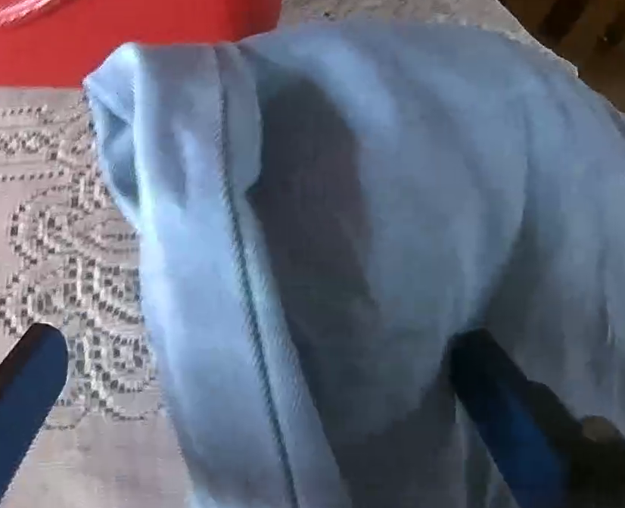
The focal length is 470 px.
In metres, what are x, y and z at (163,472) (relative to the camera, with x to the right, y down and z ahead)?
(-0.046, 0.073, 0.136)

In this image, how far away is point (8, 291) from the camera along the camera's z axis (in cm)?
14.1

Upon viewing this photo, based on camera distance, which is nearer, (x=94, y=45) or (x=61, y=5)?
(x=61, y=5)

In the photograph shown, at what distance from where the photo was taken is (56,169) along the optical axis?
0.160 meters

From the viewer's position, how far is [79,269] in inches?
5.92

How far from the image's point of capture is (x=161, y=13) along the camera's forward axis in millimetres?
139

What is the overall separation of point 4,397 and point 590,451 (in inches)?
4.37

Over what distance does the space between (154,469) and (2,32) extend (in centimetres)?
16.8

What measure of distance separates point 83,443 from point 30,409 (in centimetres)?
5.7

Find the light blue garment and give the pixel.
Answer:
[408,215]

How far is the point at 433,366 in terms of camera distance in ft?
0.372

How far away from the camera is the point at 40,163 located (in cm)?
15.9

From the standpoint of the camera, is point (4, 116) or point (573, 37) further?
point (573, 37)

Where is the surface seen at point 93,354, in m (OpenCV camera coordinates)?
(-0.072, 0.036, 0.143)

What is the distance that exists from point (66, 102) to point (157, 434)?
138 mm

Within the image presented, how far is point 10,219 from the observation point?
149 mm

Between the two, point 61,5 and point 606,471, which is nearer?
point 606,471

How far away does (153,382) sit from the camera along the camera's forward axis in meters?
0.145
